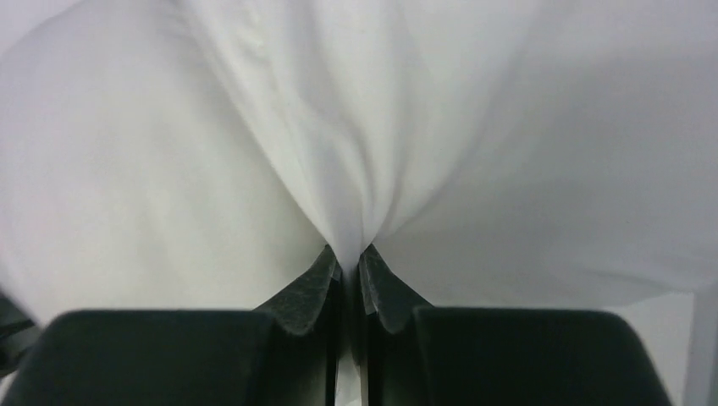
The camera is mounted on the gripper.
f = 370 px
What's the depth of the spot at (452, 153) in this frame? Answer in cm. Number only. 16.0
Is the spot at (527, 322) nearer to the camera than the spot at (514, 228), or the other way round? spot at (527, 322)
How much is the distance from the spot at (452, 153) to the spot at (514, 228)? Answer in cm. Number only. 4.4
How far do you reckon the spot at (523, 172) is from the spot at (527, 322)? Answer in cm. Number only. 14.3
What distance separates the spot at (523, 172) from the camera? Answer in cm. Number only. 15.8
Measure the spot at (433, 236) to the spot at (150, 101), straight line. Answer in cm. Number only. 15.4
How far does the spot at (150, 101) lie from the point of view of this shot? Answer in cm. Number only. 17.7
